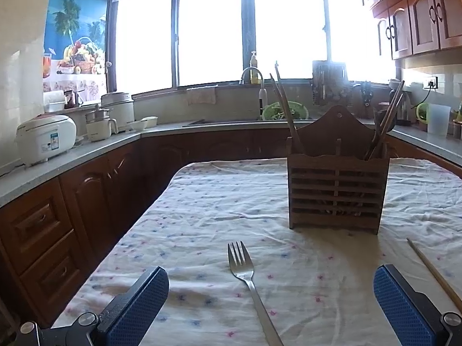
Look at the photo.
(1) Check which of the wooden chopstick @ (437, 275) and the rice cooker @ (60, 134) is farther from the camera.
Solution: the rice cooker
